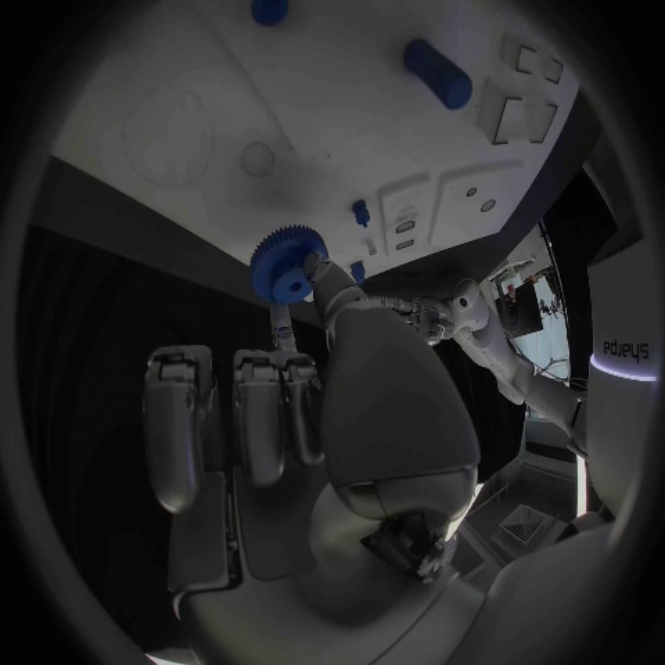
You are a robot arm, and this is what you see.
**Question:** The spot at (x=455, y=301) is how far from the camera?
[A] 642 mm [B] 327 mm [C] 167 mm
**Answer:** B

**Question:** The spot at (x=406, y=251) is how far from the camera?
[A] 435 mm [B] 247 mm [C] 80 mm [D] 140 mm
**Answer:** B

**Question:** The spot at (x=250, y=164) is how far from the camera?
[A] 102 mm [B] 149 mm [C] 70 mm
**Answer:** A

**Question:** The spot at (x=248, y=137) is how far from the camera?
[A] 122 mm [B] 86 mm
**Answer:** B

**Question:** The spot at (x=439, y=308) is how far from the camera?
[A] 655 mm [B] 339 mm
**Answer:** B

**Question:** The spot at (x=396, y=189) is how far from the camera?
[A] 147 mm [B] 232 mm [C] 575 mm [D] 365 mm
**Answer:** A

